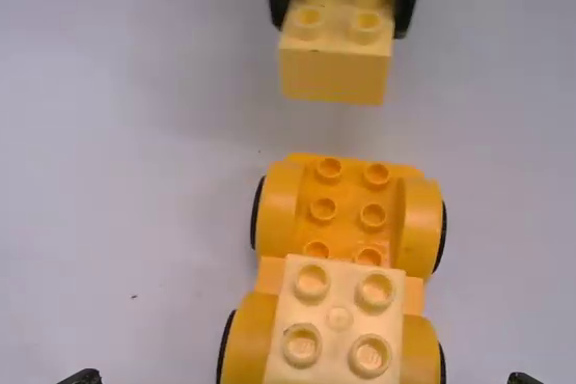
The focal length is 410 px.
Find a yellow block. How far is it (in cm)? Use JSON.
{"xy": [336, 38], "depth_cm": 11.3}
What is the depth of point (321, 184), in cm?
13.7
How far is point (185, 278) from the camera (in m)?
0.14
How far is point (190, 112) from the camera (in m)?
0.18
